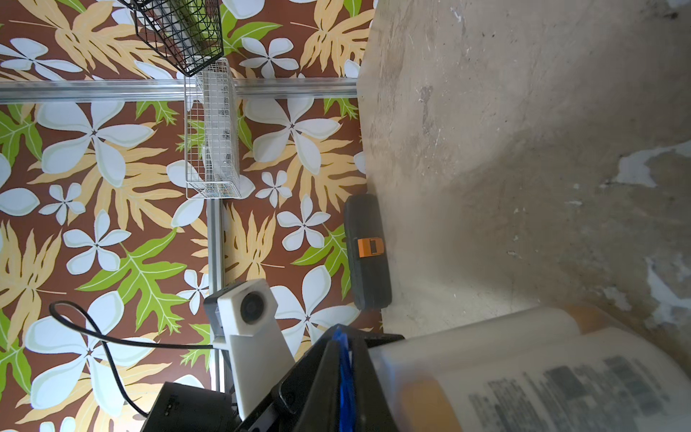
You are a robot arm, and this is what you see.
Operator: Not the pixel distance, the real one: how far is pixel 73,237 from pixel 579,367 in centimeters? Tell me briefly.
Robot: Approximately 91.3 cm.
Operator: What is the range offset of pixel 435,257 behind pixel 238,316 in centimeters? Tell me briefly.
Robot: 14.6 cm, approximately.
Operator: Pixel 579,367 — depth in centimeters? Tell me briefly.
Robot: Estimated at 10.6 cm.
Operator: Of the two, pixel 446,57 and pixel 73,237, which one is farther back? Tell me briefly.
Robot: Pixel 73,237.
